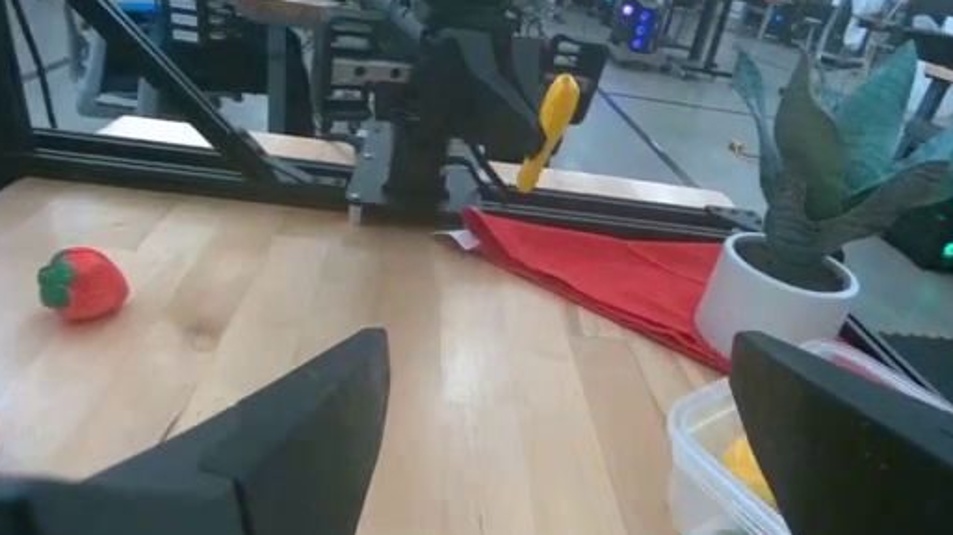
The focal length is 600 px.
<question>As seen in the picture, which way should the gripper move horizontally to make room between itself and the red cloth located at (636, 281)?</question>
<answer>Left</answer>
<question>If the robot picked up the red cloth located at (636, 281), which horizontal direction would it need to carry it to reach the red strawberry located at (82, 285)?</question>
<answer>Left</answer>
<question>Does moving the red strawberry located at (82, 285) to where the red cloth located at (636, 281) is mean moving it farther from the camera or closer to the camera?</question>
<answer>Farther</answer>
